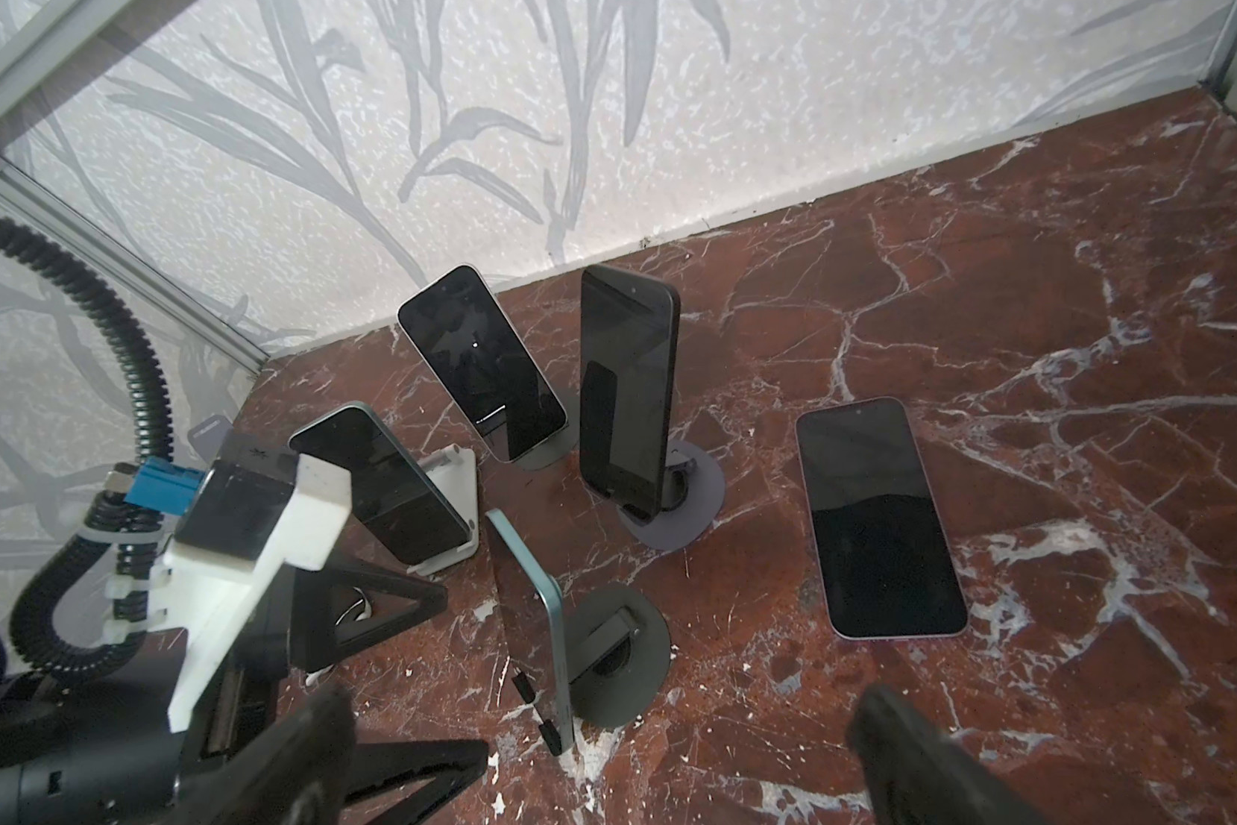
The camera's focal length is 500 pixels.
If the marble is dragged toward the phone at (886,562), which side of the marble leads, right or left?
left
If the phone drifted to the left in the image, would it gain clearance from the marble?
yes
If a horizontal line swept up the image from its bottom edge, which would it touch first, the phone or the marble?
the phone
